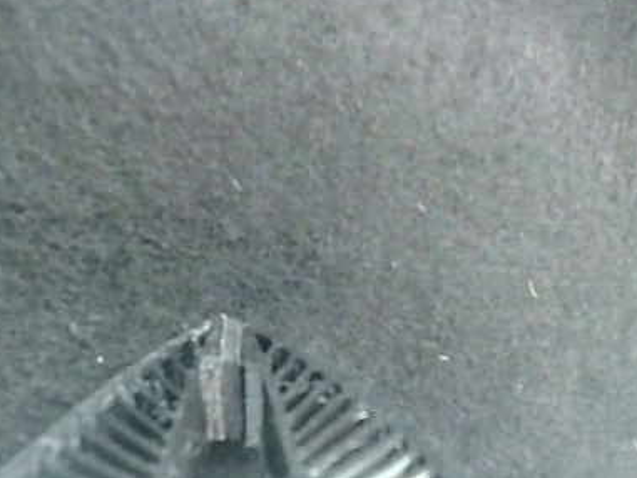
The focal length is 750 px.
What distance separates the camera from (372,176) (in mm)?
160

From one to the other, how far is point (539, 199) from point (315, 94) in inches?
2.17

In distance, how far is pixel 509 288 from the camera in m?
0.168

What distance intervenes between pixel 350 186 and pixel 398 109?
0.063ft

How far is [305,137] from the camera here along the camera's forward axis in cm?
15.7

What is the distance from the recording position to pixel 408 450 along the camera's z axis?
0.100 meters

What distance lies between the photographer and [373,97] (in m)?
0.159

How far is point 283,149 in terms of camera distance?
15.7 cm

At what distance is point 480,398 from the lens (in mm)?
169

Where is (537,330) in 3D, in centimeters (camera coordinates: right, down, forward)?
(4.9, 2.0, 17.0)

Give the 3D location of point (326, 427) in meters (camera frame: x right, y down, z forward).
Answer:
(0.001, 0.026, 0.105)

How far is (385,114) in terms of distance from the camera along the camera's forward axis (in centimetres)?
15.9

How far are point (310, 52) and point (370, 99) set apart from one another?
0.016 m

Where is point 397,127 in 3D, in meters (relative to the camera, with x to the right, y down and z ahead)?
(0.017, -0.024, 0.160)

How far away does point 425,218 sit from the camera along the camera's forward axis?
0.164m
